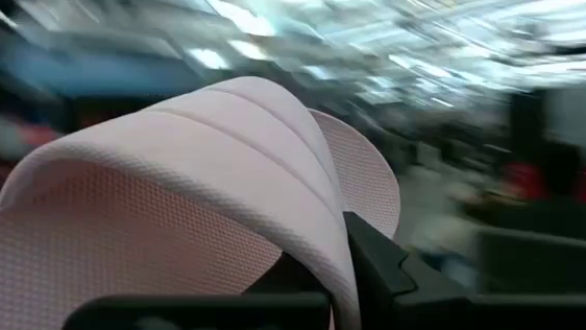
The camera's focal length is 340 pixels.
- Which is closer to where the photo was taken from, the spot at [381, 257] or the spot at [182, 85]?
= spot at [381, 257]
- How far is the spot at [341, 44] from me, looking through this camera? In centimeters, please. Round it.
= 453
- What depth does the camera see the spot at [298, 64] at? In centimeters, please. Round it.
= 467
- The spot at [155, 33] — depth? In centimeters, please. Round it.
= 443
- Would you say the spot at [95, 50] lies more than 800cm from where the camera is? (yes/no)
= No
- Estimate the distance between the camera and the spot at [283, 7]. In centimeters, please. Round it.
= 453
